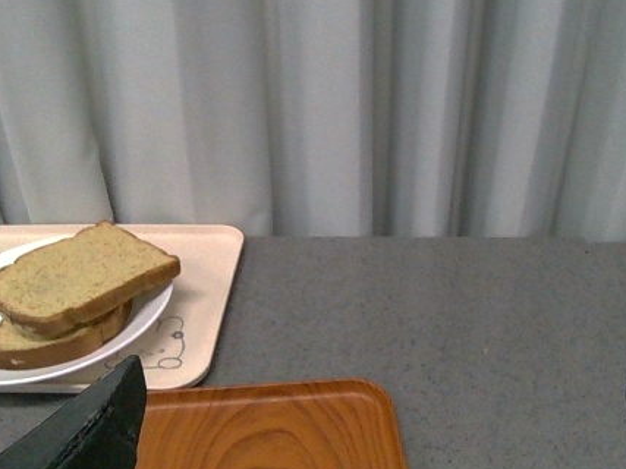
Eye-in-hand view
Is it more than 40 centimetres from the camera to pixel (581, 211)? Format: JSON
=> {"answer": true}
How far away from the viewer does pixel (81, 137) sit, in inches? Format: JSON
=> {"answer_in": 25.5}
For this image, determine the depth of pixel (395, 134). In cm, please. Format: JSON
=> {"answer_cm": 67.4}
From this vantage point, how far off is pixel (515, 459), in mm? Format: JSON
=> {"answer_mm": 416}
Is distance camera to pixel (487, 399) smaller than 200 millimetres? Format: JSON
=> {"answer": false}
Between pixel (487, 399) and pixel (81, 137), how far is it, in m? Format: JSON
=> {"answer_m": 0.498}
